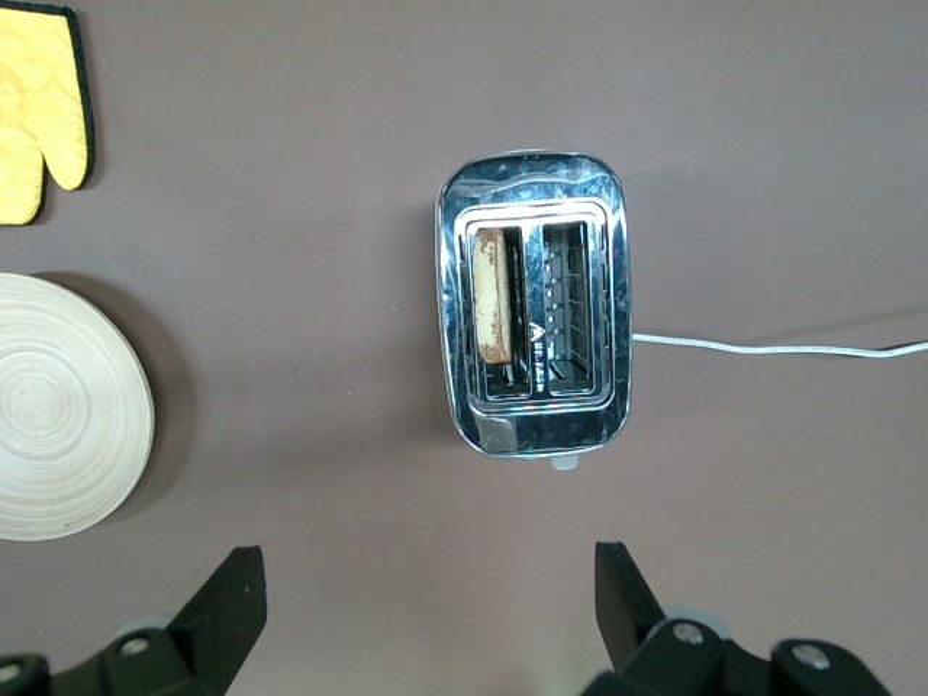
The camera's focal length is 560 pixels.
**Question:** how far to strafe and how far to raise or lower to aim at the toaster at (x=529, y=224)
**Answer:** Right 2.5 in, then up 5.0 in

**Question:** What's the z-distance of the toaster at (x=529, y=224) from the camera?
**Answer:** 17.4 in

